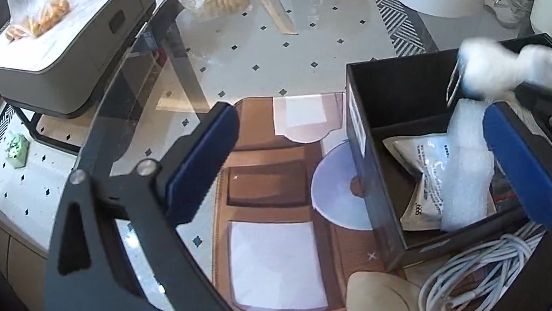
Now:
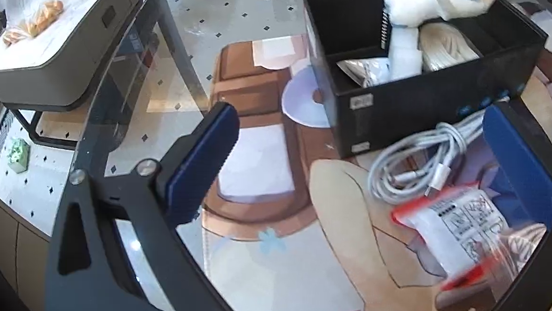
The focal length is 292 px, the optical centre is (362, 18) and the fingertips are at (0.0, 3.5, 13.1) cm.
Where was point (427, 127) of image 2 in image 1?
[490, 237]
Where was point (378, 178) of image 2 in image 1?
out of view
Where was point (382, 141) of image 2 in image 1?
[438, 253]
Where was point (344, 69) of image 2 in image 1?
[393, 152]
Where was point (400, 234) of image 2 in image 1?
out of view
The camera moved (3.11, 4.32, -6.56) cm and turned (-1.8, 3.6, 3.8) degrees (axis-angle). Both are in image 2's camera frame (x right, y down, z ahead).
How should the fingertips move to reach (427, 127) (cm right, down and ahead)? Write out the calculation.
Match in image 1: (490, 237)
Lens distortion: too large to triangulate
Depth by eye ≈ 20.6 cm
Right of the camera ≈ 4.9 cm
Down from the camera ≈ 8.2 cm
Offset = (right, down, depth) - fingertips = (4.9, 8.2, 20.6) - (0.0, 3.5, 13.1) = (4.9, 4.7, 7.5) cm
Between the fingers? no
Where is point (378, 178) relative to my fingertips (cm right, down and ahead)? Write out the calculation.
Match in image 1: out of view, so can't triangulate
Depth by eye ≈ 16.2 cm
Right of the camera ≈ 1.0 cm
Down from the camera ≈ 9.9 cm
Offset = (right, down, depth) - fingertips = (1.0, 9.9, 16.2) - (0.0, 3.5, 13.1) = (1.0, 6.4, 3.1) cm
Between the fingers? no
